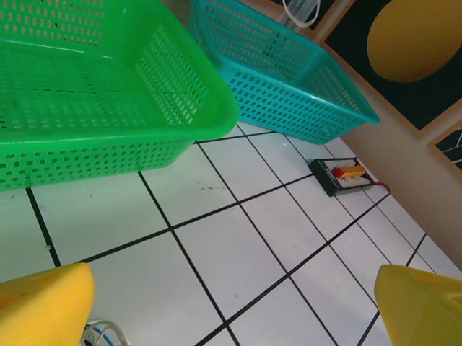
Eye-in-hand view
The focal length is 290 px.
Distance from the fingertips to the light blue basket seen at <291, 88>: 343 mm.
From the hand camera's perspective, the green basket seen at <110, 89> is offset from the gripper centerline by 10 mm up.
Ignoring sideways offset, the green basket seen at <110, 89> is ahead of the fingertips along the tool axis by 295 mm.
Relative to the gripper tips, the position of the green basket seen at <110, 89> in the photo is higher.
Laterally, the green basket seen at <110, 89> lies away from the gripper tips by 153 mm to the left.
